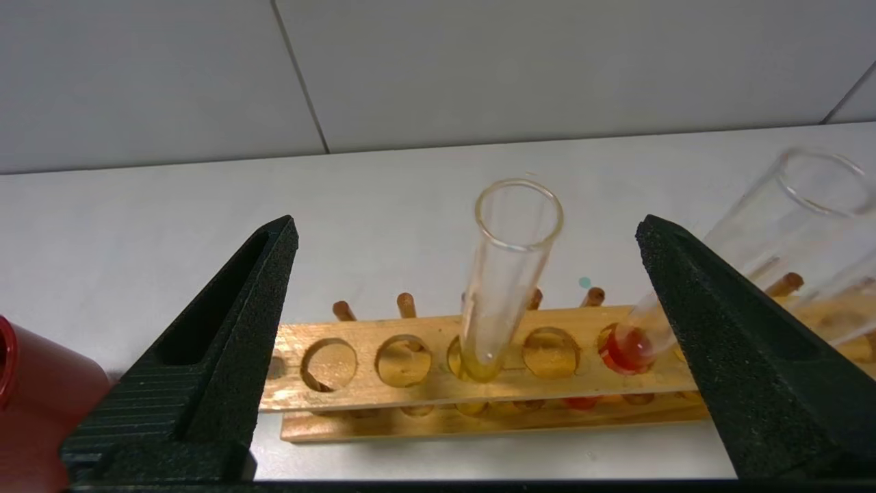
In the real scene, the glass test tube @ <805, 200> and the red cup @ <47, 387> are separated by 283 millimetres, point to point.
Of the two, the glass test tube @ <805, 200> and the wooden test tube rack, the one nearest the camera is the glass test tube.
